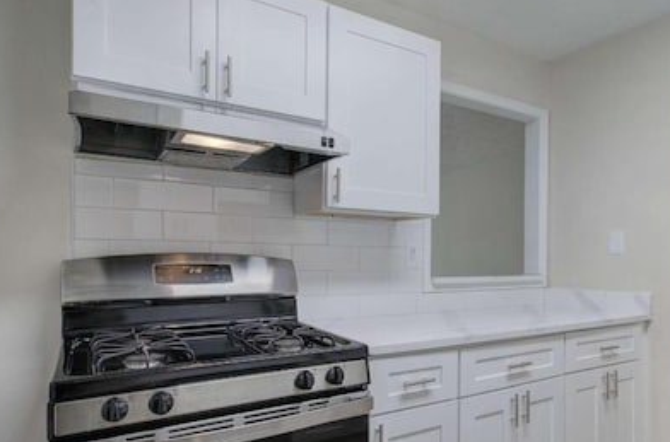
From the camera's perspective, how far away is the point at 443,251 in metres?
2.68

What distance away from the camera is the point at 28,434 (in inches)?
66.5

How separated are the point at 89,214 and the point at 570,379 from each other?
2087 millimetres

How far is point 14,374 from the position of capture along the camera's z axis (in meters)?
1.70

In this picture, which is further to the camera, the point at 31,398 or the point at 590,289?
the point at 590,289

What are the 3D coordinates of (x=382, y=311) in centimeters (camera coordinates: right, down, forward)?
(24, 45, 232)

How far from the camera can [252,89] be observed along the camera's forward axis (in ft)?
5.84

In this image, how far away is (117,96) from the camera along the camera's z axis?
5.13 feet

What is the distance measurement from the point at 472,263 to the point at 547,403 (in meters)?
1.01

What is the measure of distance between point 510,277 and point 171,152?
2.04 meters

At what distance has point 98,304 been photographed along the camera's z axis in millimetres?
1701

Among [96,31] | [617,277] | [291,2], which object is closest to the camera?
[96,31]

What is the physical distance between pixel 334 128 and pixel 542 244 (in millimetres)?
1775

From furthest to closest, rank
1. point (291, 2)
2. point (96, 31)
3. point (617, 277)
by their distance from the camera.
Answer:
1. point (617, 277)
2. point (291, 2)
3. point (96, 31)

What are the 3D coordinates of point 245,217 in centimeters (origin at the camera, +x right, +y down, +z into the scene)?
(-36, -1, 206)

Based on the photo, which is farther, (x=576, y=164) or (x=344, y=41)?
(x=576, y=164)

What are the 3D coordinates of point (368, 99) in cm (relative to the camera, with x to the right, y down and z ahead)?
(15, -49, 202)

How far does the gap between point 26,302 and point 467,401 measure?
1594 millimetres

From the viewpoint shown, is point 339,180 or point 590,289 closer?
point 339,180

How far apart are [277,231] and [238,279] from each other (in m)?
0.30

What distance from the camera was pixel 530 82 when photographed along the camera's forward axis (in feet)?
9.93

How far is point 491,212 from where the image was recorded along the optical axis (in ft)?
9.81

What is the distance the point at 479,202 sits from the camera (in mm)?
2953
